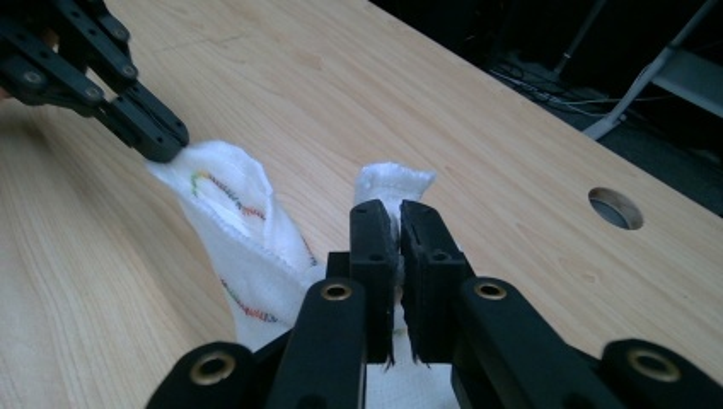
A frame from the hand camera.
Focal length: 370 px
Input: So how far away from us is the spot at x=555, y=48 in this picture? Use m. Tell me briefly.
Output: Along the camera's viewing axis, the spot at x=555, y=48 is 1.92 m out.
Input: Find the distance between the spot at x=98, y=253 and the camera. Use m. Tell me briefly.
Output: In this image, the depth of the spot at x=98, y=253 is roughly 0.22 m.
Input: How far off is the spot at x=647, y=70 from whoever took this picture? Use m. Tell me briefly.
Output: In camera coordinates, the spot at x=647, y=70 has a depth of 1.51 m.
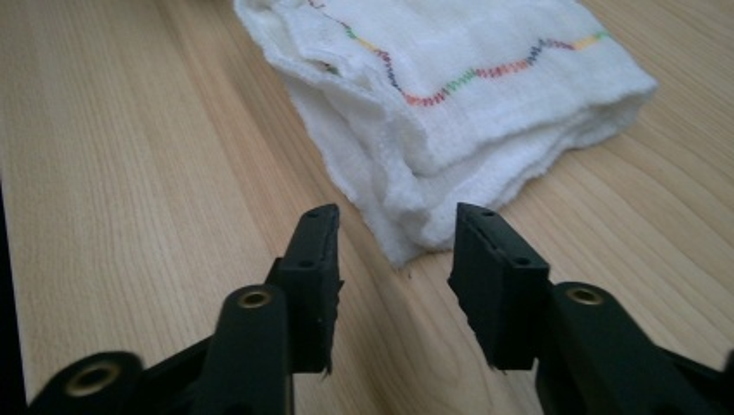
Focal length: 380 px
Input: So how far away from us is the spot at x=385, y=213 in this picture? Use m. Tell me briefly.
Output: Along the camera's viewing axis, the spot at x=385, y=213 is 0.13 m out.
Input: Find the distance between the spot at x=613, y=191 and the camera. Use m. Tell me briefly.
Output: In this image, the depth of the spot at x=613, y=191 is roughly 0.15 m.
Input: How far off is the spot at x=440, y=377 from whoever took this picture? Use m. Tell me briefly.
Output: In camera coordinates, the spot at x=440, y=377 has a depth of 0.12 m.
